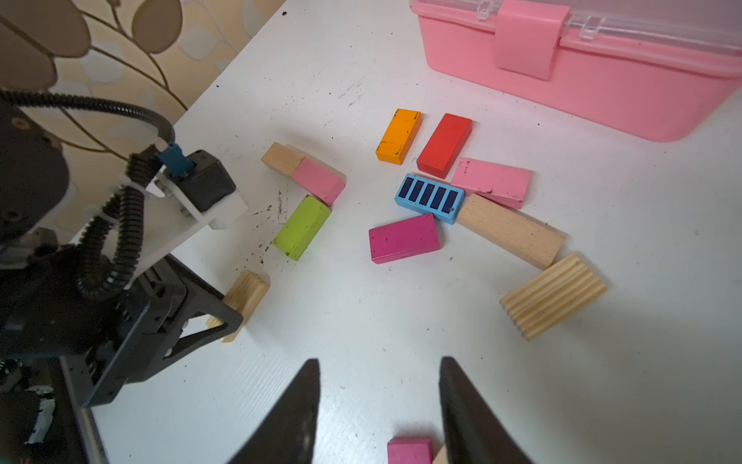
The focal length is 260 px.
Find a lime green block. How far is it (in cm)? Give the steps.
Position in the image: (302, 226)
Edges: (284, 252), (319, 201)
Span in the image = √((319 − 284)² + (252 − 201)²) = 62 px
Real span ≈ 6.0 cm
Distance from the camera = focal length × real span / span in the image = 260 × 6.0 / 62 = 25.2 cm
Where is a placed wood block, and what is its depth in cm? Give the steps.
Position in the image: (436, 158)
Edges: (428, 173), (460, 117)
Span in the image = √((460 − 428)² + (173 − 117)²) = 64 px
Real span ≈ 6.5 cm
Distance from the camera = focal length × real span / span in the image = 260 × 6.5 / 64 = 26.4 cm
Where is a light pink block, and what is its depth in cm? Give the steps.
Position in the image: (498, 182)
Edges: (485, 197), (495, 164)
Span in the image = √((495 − 485)² + (197 − 164)²) = 34 px
Real span ≈ 3.1 cm
Distance from the camera = focal length × real span / span in the image = 260 × 3.1 / 34 = 23.7 cm
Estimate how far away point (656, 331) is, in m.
0.168
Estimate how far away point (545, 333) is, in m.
0.185
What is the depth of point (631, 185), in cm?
20.7
